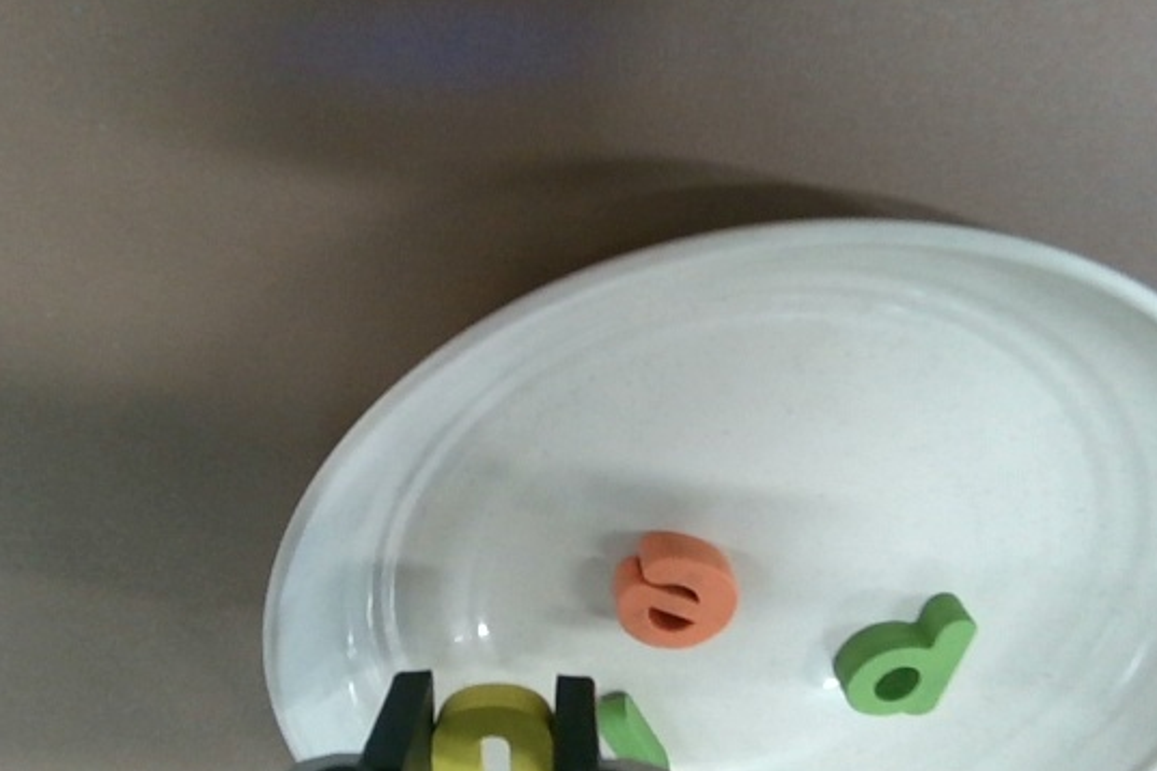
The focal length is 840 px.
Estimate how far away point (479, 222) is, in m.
0.14
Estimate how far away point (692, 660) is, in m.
0.19
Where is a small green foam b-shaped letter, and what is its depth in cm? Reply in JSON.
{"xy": [895, 666], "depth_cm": 18.7}
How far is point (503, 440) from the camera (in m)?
0.16
